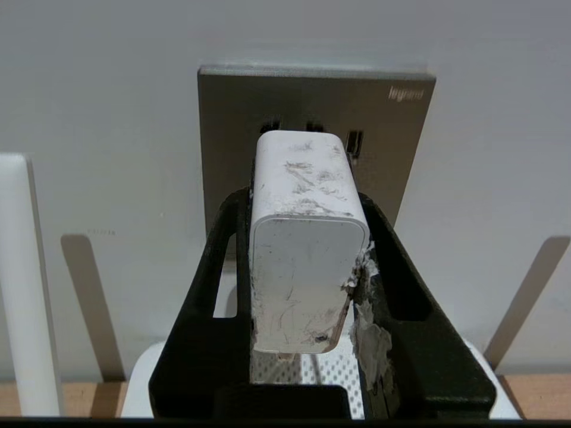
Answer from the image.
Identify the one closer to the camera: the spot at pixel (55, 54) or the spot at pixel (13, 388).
spot at pixel (55, 54)

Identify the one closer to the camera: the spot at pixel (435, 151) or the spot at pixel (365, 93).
spot at pixel (365, 93)

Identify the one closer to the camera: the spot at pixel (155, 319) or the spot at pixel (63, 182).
spot at pixel (63, 182)

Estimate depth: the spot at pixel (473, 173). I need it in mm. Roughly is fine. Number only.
182

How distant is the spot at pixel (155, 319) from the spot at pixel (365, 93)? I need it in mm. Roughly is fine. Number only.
164

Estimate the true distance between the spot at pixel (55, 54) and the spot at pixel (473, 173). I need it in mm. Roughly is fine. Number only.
181

